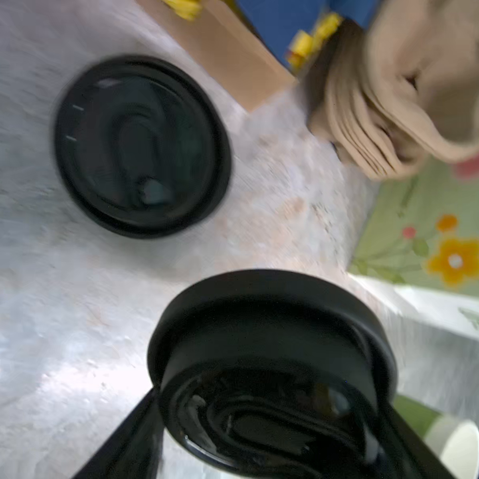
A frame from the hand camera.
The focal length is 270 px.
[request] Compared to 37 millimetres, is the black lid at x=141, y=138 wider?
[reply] Yes
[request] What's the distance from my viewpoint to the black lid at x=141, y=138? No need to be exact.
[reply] 13 centimetres
